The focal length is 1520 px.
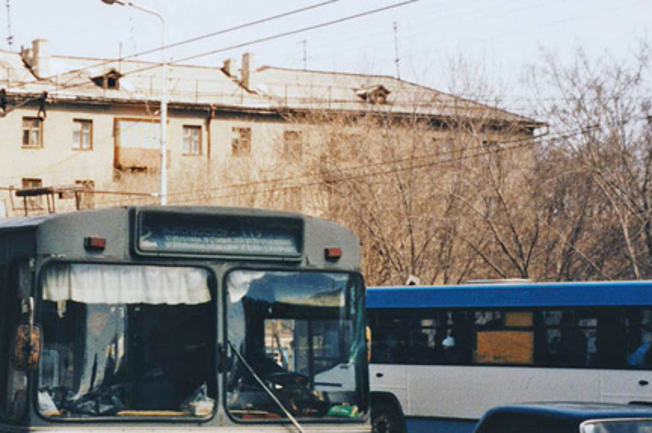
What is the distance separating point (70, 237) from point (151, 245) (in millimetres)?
556

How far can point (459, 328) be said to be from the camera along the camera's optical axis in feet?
91.4

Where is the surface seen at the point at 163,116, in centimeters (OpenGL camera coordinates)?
(-429, 264, -4037)

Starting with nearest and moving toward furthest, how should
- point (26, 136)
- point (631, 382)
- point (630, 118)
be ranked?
point (631, 382), point (630, 118), point (26, 136)

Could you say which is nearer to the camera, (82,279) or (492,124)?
(82,279)

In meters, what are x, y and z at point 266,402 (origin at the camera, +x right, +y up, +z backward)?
(-0.38, -1.21, -9.87)

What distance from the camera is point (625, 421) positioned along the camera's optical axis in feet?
44.5

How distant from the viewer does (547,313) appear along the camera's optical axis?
2631 centimetres

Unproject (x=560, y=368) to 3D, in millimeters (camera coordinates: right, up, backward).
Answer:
(3911, -2567, -26017)

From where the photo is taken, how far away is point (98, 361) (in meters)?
9.35

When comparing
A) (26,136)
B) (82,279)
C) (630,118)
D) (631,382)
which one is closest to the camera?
(82,279)

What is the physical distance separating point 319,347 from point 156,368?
4.07ft

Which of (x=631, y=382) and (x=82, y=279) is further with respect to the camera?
(x=631, y=382)

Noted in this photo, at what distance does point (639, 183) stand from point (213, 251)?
32.5 metres

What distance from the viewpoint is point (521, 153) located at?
42.8 meters

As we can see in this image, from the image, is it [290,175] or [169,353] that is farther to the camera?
[290,175]

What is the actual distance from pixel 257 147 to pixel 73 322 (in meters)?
40.5

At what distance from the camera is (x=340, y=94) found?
7453 cm

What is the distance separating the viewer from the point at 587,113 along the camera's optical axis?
137 feet

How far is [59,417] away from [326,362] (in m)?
1.98

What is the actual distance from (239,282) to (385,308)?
19.8 meters

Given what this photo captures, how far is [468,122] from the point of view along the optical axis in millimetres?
43106

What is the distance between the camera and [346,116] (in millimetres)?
45365
